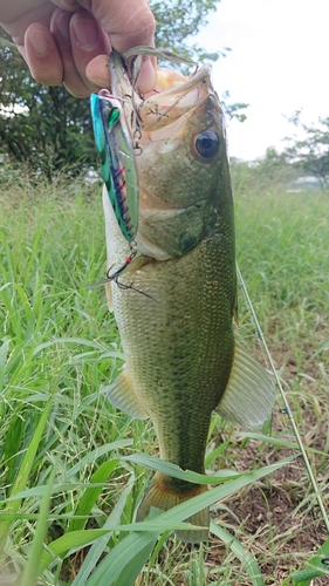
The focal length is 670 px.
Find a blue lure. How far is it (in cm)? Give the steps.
Location: (116, 159)
Endpoints: (102, 89), (132, 239)
Apparent size = √((132 − 102)² + (239 − 89)²) = 153 px
Real size ≈ 8.8 cm
Distance = focal length × real size / apparent size = 670 × 8.8 / 153 = 38.5 cm
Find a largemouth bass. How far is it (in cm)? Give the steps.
Location: (180, 281)
Endpoints: (166, 70), (191, 542)
Apparent size = √((191 − 166)² + (542 − 70)²) = 473 px
Real size ≈ 31.5 cm
Distance = focal length × real size / apparent size = 670 × 31.5 / 473 = 44.6 cm
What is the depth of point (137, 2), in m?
0.49
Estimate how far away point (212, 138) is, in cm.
44.3
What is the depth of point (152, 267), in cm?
44.4
